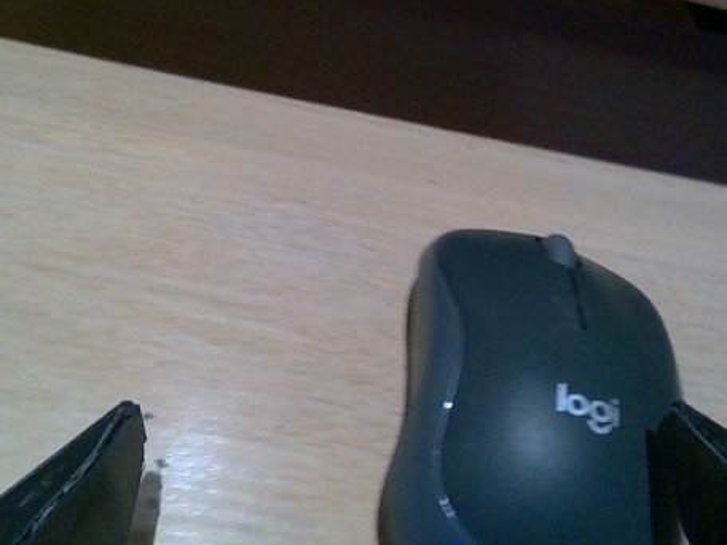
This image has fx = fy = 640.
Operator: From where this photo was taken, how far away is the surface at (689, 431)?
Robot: 3.7 in
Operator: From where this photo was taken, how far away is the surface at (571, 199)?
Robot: 7.6 in
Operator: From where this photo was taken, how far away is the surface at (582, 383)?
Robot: 4.5 in
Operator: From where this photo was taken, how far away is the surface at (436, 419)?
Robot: 4.3 in
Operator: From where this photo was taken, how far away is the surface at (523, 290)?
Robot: 5.0 in
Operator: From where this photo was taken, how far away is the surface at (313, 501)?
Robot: 4.8 in
